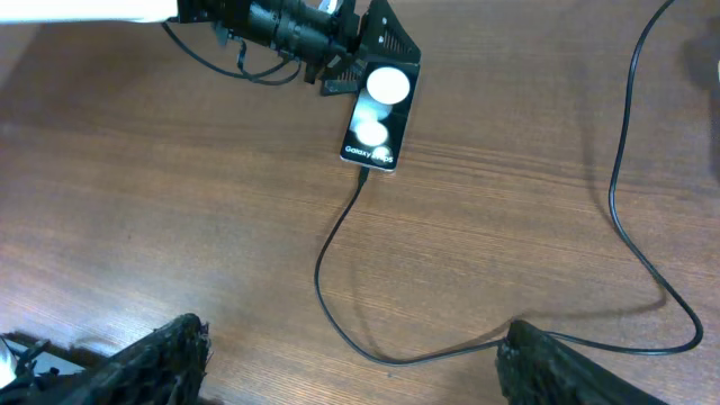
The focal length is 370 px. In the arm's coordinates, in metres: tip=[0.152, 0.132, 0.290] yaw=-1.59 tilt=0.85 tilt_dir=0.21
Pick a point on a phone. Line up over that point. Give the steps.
Phone: pixel (380, 111)
Going straight down, the gripper lands at: (433, 348)
Gap right in the image ~ -0.047 m
Gap up in the image ~ 0.288 m
Image right, in the arm's axes = (cos(yaw), sin(yaw)) = (cos(-1.59), sin(-1.59)) = (-0.019, -1.000)
Image up, in the arm's axes = (-sin(yaw), cos(yaw)) = (1.000, -0.019)
Move = gap right * image right + gap up * image up = -0.047 * (-0.019, -1.000) + 0.288 * (1.000, -0.019) = (0.289, 0.042) m
Goal = tip + move = (0.152, 0.132) + (0.289, 0.042) = (0.441, 0.174) m
Distance to move = sqrt(0.289**2 + 0.042**2) = 0.292 m
Lined up before moving (within 0.02 m)? 0.292 >= 0.02, so no
